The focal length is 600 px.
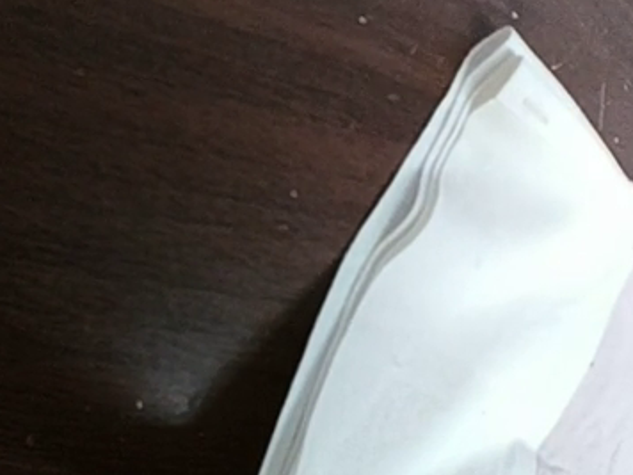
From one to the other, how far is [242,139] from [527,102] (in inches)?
2.99

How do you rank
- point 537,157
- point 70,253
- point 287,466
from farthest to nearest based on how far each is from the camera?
point 537,157 → point 287,466 → point 70,253

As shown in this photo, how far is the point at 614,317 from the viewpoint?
0.171 meters

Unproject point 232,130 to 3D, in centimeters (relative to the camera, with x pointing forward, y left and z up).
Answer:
(10.2, 1.4, 1.9)

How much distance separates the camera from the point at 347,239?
0.381 feet

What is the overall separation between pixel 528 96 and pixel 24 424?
0.131 m

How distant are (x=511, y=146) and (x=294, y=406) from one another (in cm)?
7.8

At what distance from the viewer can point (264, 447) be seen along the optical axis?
4.35 inches

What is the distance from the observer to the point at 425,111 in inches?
4.88

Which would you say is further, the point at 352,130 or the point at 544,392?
the point at 544,392

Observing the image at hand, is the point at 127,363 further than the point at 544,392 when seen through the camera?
No

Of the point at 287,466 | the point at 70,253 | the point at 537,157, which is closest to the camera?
the point at 70,253

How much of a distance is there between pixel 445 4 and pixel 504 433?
0.105 m

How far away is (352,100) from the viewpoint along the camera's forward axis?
11.4 centimetres

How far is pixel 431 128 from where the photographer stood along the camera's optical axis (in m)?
0.125

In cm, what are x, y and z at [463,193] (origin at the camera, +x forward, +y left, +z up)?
(12.9, -3.2, 1.0)

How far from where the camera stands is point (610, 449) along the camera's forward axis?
18.1cm

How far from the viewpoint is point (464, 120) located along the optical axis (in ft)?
0.424

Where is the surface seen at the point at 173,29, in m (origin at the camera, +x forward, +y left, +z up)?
(0.095, 0.023, 0.035)

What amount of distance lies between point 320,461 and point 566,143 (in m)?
0.101

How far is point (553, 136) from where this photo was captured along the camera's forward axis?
0.476 feet

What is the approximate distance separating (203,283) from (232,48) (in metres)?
0.041

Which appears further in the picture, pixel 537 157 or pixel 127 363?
pixel 537 157
